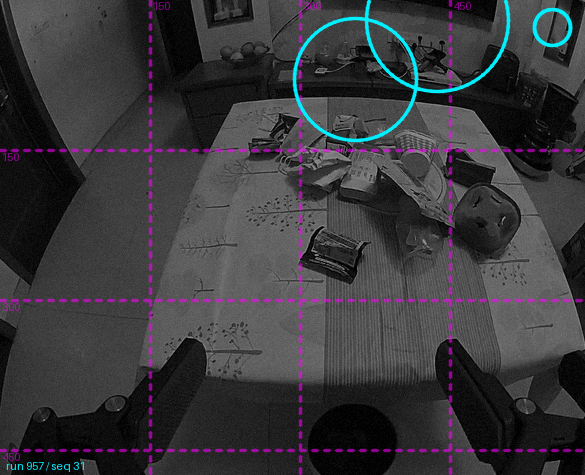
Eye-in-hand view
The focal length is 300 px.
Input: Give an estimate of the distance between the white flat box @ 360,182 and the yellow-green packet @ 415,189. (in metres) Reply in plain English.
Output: Straight-line distance, the white flat box @ 360,182 to the yellow-green packet @ 415,189: 0.103 m.
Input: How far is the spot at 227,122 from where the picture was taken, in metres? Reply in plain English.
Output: Along the camera's viewing axis, the spot at 227,122 is 0.672 m out.
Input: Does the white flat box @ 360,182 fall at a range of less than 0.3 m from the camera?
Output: No.
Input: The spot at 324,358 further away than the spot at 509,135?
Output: No.
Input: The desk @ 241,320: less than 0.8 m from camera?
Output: Yes.
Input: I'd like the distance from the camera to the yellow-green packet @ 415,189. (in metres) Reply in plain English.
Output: The scene depth at the yellow-green packet @ 415,189 is 0.388 m.
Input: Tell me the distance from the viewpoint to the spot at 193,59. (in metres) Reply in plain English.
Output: From where the picture was taken, the spot at 193,59 is about 2.809 m away.
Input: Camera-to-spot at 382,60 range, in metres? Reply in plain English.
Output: The spot at 382,60 sits 1.669 m from the camera.
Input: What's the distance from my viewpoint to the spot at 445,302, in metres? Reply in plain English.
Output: The spot at 445,302 is at a depth of 0.350 m.
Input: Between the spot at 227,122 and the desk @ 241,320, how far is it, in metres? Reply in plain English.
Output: The distance separating the desk @ 241,320 and the spot at 227,122 is roughly 0.499 m.
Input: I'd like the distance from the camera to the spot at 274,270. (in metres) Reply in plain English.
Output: The spot at 274,270 is at a depth of 0.406 m.
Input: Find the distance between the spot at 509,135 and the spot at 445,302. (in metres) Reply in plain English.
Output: distance from the spot at 509,135 to the spot at 445,302 is roughly 1.904 m
